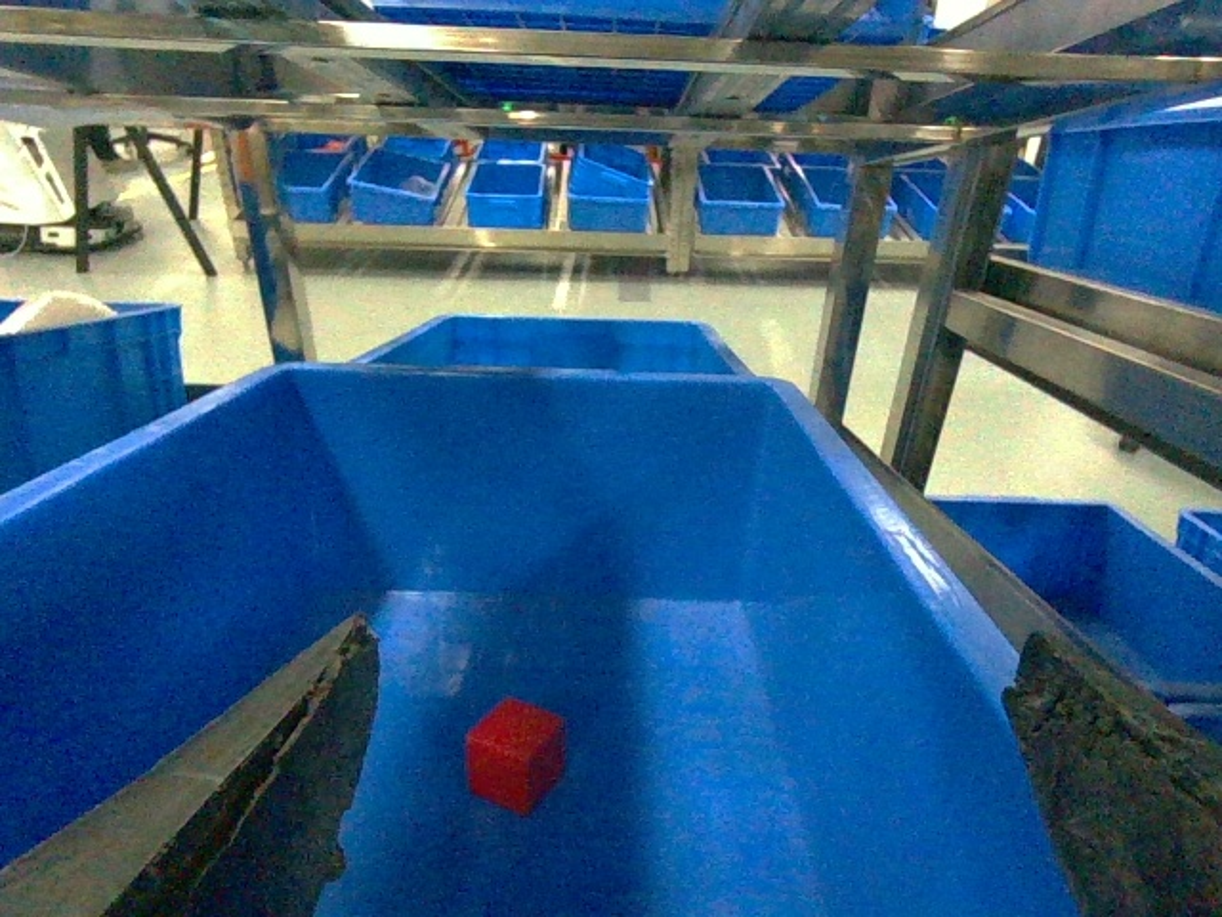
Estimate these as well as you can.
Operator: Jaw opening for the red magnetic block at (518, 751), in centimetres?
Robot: 5.2cm
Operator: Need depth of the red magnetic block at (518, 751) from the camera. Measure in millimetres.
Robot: Depth: 363mm.
